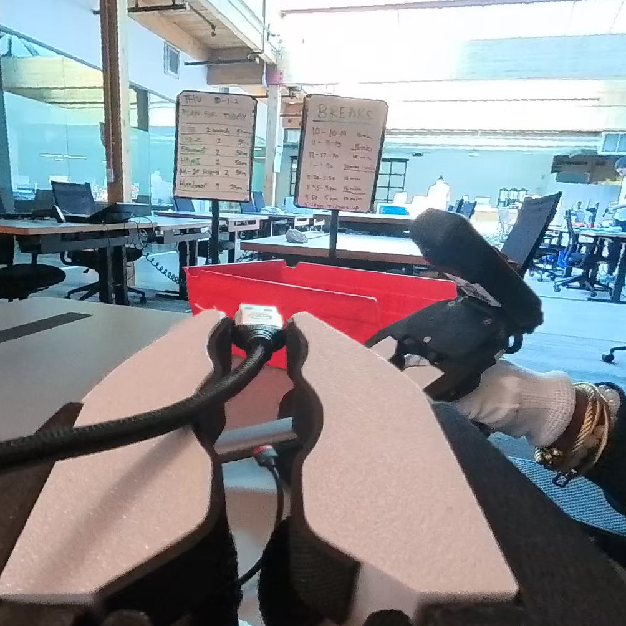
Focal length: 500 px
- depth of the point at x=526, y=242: 222 centimeters
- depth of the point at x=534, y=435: 38 centimeters
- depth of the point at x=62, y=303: 86 centimeters
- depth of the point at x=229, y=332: 12 centimeters
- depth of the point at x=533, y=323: 38 centimeters
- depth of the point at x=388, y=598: 6 centimeters
